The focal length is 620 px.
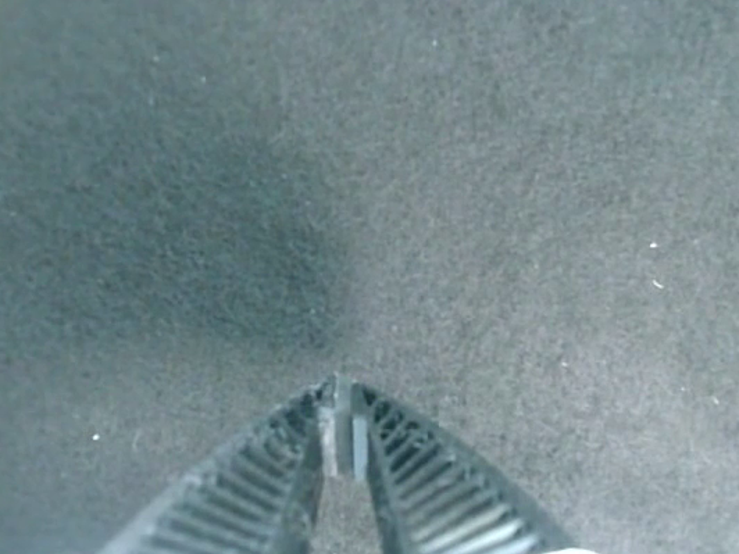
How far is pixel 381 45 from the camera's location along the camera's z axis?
0.459 feet

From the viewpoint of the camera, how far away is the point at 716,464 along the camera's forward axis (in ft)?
0.501

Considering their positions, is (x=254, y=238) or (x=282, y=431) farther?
(x=254, y=238)

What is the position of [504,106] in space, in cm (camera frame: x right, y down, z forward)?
(3.1, -3.9, 14.1)

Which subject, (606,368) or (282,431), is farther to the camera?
(606,368)

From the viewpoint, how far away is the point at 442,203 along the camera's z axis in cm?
14.5

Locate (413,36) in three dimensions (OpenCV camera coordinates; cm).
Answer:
(1.0, -5.3, 14.0)

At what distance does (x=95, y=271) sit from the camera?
138mm

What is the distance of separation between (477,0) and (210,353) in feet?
0.321

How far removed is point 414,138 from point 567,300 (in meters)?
0.053

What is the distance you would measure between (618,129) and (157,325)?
112 mm

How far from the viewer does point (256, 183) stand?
0.145m

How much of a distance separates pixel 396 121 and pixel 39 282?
8.5 cm

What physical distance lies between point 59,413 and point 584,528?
0.423ft

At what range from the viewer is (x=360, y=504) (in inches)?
5.59

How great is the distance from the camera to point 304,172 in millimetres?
145

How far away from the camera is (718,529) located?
0.155 metres

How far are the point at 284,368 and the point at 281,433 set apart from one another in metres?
0.040

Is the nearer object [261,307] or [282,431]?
[282,431]

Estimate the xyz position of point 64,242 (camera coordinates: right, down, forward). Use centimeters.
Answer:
(-6.4, -0.7, 13.7)

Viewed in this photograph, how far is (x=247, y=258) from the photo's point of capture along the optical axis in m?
0.148
